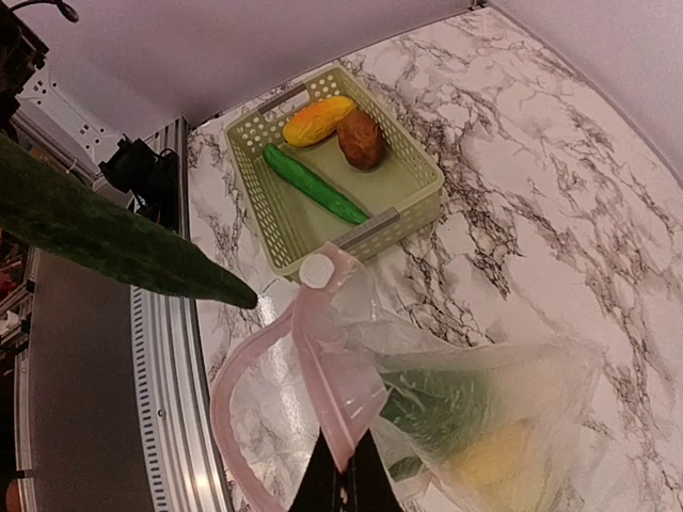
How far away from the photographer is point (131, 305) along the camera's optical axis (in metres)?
0.55

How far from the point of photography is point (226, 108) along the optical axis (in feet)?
2.51

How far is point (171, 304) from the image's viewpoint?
1.710ft

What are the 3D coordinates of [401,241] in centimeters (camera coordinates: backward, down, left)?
(-44.7, -1.4, -8.5)

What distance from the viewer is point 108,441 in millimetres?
452

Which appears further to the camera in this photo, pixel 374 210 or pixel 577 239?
pixel 374 210

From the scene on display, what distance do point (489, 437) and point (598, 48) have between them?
0.58m

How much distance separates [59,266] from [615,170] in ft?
3.48

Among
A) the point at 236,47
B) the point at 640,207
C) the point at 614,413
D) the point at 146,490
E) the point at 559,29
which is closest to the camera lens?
the point at 614,413

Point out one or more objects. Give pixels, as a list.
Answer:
- white slider (317, 270)

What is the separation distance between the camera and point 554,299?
1.167 ft

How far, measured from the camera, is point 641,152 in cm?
38.2

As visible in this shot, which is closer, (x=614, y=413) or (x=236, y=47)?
(x=614, y=413)

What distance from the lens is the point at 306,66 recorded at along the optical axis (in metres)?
0.73

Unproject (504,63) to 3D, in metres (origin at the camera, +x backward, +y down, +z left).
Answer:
(-0.526, -0.324, -0.293)

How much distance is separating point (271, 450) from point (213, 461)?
0.278 feet

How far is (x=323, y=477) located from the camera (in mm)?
68

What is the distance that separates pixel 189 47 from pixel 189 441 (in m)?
0.69
